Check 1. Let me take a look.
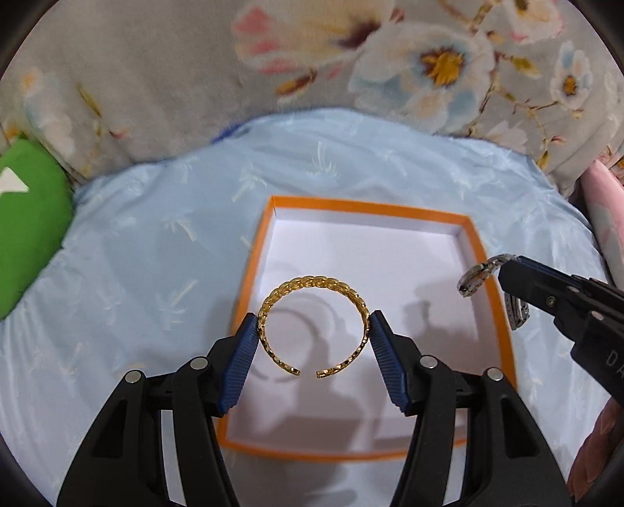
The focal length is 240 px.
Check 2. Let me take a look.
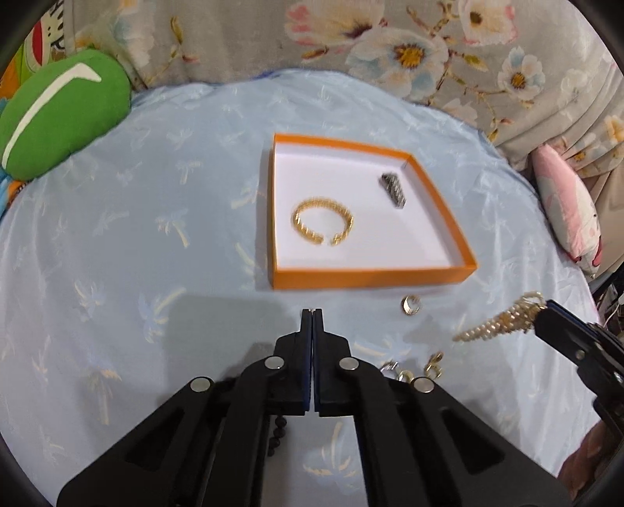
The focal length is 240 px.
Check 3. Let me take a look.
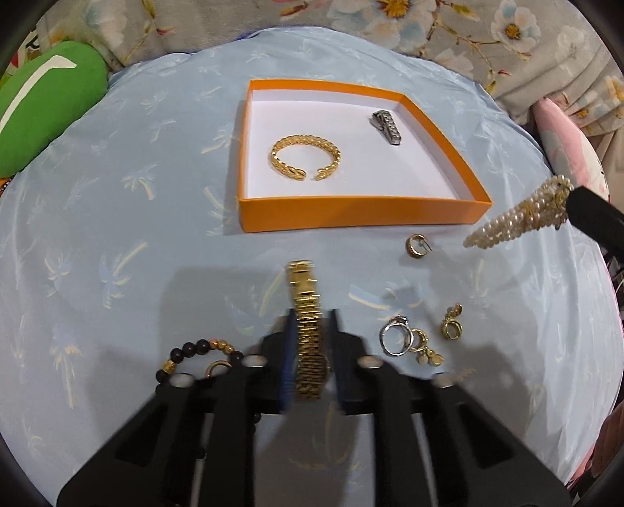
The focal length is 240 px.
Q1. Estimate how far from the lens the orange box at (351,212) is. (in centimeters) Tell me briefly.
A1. Approximately 15.1 centimetres.

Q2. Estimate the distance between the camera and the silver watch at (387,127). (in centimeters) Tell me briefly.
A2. 23.5 centimetres, roughly.

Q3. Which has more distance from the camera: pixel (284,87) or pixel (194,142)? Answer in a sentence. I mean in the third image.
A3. Pixel (284,87) is farther.

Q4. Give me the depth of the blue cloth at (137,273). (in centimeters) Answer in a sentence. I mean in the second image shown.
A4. I'd estimate 16.9 centimetres.

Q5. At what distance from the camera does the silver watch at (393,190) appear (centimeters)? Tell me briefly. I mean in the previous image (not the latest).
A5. About 28.8 centimetres.

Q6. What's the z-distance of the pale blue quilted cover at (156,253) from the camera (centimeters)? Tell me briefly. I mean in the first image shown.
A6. 20.1 centimetres from the camera.

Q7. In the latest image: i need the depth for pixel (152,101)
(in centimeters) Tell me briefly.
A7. 22.8 centimetres, roughly.

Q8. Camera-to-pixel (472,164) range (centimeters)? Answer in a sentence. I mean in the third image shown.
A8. The camera is 25.4 centimetres from pixel (472,164).

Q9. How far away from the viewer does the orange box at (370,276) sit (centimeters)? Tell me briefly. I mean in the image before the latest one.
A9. 18.6 centimetres from the camera.

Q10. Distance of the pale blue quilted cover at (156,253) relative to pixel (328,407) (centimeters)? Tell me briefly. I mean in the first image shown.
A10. Just about 20.4 centimetres.

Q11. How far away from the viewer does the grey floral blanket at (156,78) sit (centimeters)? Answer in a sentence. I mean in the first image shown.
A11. The camera is 18.5 centimetres from the grey floral blanket at (156,78).

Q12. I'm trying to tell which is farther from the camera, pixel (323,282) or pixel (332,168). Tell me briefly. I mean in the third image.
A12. Pixel (332,168), I'd say.

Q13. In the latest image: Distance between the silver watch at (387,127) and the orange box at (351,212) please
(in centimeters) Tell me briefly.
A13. Approximately 15.5 centimetres.

